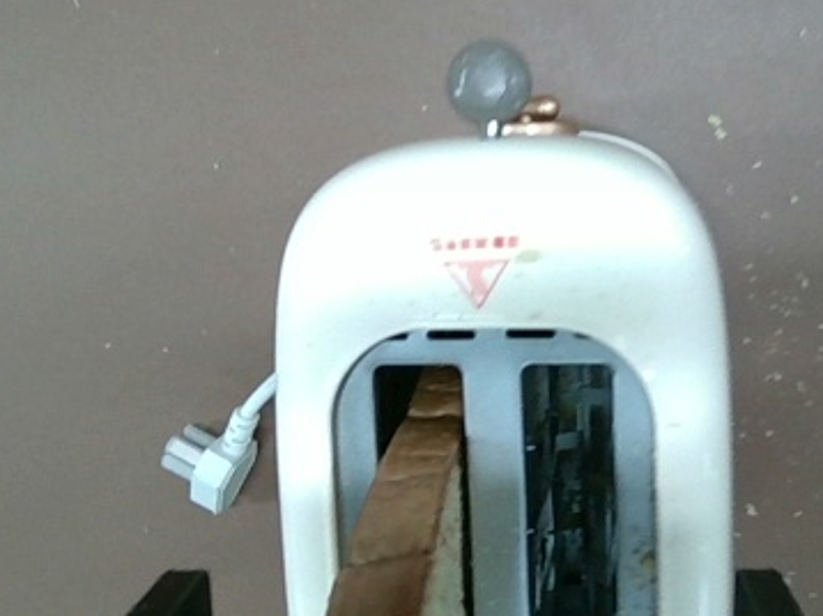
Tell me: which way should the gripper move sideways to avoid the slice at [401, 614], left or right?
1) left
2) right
2)
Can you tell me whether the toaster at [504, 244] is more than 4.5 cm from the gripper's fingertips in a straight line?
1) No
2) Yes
2)
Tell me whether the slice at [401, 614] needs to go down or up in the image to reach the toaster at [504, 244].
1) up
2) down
1)
